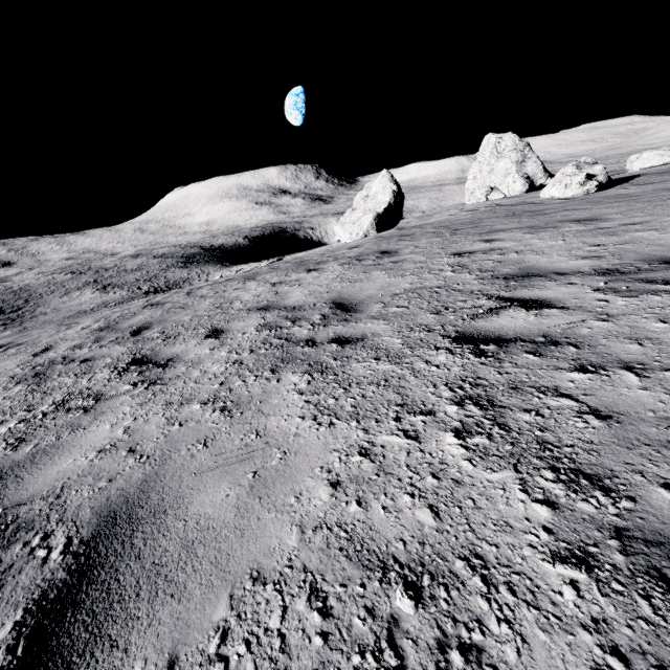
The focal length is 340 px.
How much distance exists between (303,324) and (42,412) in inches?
112

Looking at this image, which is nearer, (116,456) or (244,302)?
(116,456)

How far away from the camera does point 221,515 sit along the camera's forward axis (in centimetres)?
170

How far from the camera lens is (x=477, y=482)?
1.58 metres

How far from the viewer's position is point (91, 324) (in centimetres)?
843

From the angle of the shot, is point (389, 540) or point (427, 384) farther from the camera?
point (427, 384)

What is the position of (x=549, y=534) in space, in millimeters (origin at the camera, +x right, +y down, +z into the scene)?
(827, 770, 1294)

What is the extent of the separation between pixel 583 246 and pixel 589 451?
4.82 m

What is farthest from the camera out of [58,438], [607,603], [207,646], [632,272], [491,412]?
[632,272]

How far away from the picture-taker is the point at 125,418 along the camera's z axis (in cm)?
293

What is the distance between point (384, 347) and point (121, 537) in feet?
7.86

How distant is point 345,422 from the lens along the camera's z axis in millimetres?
2242

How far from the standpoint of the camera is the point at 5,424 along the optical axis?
11.1ft

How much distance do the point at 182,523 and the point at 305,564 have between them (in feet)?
2.38

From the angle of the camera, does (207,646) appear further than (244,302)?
No

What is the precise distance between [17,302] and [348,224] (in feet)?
252

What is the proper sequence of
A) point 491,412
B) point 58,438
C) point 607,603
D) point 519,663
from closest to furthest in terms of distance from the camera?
point 519,663 < point 607,603 < point 491,412 < point 58,438

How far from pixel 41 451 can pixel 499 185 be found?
34.1 metres

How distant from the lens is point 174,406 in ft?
9.68

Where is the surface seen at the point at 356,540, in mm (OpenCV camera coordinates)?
(92, 877, 1429)

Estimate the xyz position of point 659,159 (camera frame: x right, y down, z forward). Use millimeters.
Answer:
(20825, -11270, 21531)

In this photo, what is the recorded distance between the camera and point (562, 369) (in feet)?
7.57

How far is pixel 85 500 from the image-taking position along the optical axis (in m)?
2.00
